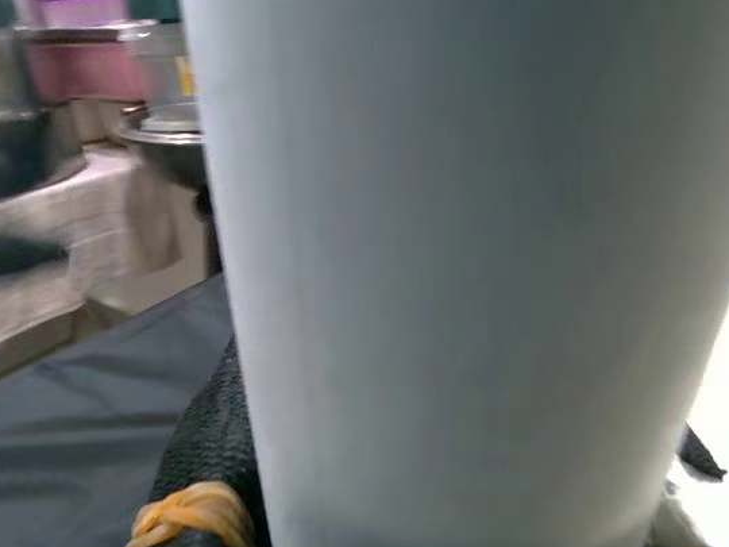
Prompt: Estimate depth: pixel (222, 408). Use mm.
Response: The depth is 73 millimetres.

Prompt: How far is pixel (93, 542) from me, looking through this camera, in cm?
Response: Pixel (93, 542) sits about 26.3 centimetres away.

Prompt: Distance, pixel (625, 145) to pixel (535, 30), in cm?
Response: That's roughly 1.1 centimetres.

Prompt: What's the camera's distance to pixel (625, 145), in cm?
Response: Roughly 4.1 centimetres.

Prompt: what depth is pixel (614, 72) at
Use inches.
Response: 1.5 inches, roughly.

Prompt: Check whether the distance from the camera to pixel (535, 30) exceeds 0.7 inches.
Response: Yes

